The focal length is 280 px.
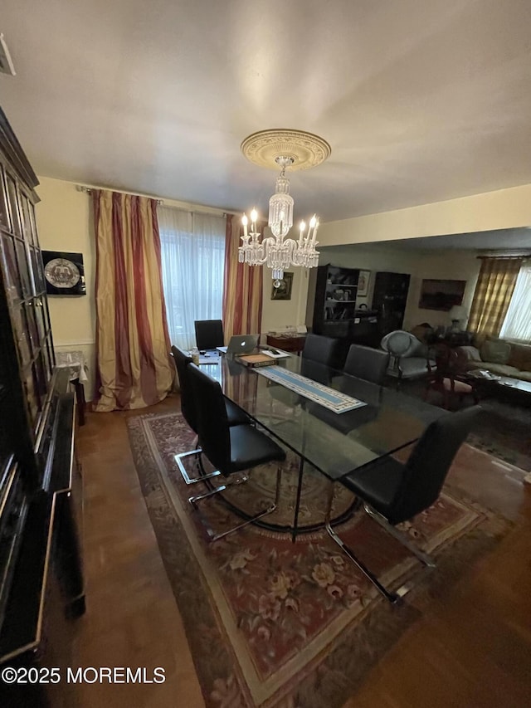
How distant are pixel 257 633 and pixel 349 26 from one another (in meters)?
2.34

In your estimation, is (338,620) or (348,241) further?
(348,241)

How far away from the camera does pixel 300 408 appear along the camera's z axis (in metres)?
1.92

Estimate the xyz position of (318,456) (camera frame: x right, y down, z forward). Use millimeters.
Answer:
(282, 546, 1475)

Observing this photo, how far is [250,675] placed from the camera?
109 centimetres

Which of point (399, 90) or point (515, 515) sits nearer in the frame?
point (399, 90)

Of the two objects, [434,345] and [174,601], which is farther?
[434,345]

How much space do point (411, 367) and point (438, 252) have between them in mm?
2712

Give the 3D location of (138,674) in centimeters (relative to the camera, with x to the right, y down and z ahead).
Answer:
(-50, 127, 109)

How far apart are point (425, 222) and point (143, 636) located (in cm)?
361

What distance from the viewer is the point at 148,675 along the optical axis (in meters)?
1.09

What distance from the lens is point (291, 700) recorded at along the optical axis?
1.03 m

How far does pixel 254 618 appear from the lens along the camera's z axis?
1280 millimetres

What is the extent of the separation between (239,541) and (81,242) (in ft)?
10.5

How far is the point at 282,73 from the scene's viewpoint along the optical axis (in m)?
1.10

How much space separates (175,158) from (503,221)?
2590 millimetres

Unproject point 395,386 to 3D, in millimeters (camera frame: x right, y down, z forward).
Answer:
(2005, 500, 4254)

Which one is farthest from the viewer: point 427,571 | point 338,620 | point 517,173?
point 517,173

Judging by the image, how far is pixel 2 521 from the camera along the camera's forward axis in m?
0.84

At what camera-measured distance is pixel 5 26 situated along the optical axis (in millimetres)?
953

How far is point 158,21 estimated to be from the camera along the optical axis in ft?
3.01

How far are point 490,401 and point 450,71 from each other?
4.17 meters

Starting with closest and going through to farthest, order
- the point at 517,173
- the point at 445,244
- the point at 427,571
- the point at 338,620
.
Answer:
the point at 338,620 → the point at 427,571 → the point at 517,173 → the point at 445,244
